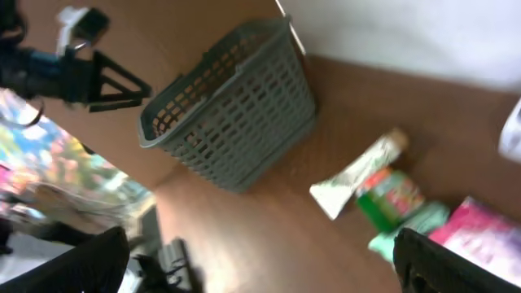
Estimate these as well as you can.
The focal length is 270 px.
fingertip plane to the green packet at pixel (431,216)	9.1 in
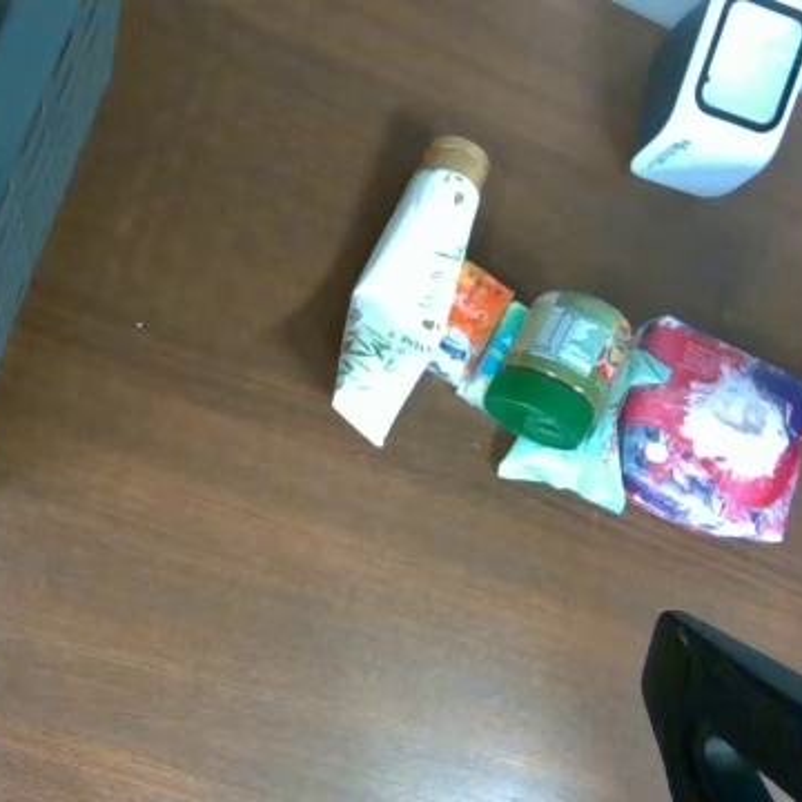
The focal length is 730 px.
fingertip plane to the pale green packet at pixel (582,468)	13.5 in
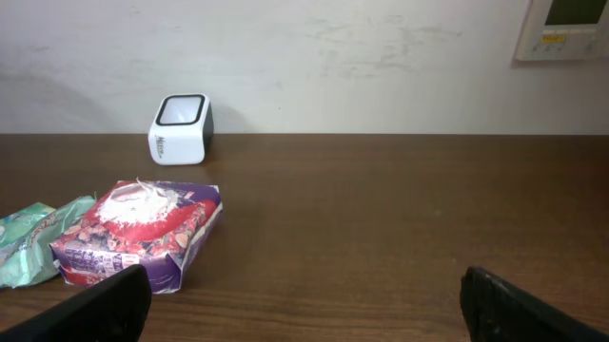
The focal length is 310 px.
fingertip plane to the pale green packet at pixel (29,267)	5.7 in
